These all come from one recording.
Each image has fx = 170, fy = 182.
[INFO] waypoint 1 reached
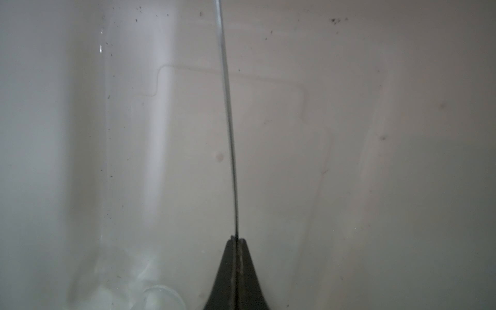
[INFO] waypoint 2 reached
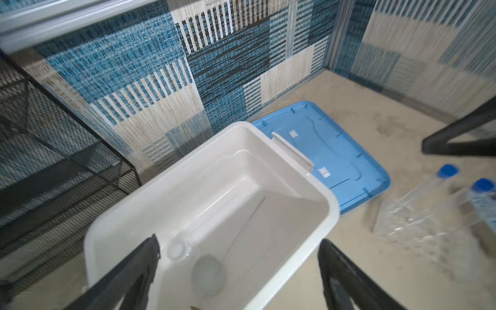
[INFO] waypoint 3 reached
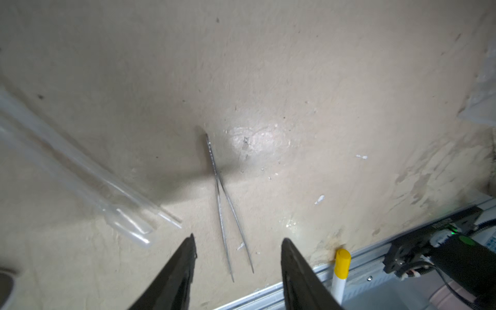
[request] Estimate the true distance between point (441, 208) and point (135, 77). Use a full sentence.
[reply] Point (135, 77) lies at a distance from point (441, 208) of about 40.6 cm.
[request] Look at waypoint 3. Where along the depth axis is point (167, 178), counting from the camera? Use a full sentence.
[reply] Point (167, 178) lies at roughly 10.4 cm from the camera.
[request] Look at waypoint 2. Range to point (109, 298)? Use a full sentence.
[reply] Looking through the camera, point (109, 298) is about 6.2 cm away.
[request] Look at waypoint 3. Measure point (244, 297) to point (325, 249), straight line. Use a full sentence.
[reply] Between point (244, 297) and point (325, 249), the distance is 10.5 cm.
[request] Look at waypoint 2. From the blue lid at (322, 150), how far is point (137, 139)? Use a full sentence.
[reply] The direct distance between the blue lid at (322, 150) and point (137, 139) works out to 49.1 cm.
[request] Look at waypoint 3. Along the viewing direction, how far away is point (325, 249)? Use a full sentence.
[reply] By my estimate, point (325, 249) is 20.1 cm from the camera.
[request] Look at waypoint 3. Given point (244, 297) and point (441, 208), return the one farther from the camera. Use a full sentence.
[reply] Of point (244, 297) and point (441, 208), the more remote from the camera is point (441, 208).
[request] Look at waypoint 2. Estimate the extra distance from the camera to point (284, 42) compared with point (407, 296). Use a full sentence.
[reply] Measured from the camera, point (284, 42) sits behind point (407, 296) by 23.8 cm.
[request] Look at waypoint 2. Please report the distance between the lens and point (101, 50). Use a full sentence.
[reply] Measured from the camera, point (101, 50) is 30.4 cm away.
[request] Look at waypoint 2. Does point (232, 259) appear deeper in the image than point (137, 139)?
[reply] no
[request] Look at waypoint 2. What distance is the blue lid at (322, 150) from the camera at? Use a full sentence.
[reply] The blue lid at (322, 150) sits 48.6 cm from the camera.
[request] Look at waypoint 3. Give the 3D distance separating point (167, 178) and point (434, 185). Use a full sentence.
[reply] Between point (167, 178) and point (434, 185), the distance is 31.1 cm.
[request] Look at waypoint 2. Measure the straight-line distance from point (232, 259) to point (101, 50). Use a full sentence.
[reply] The real-world distance between point (232, 259) and point (101, 50) is approximately 44.7 cm.
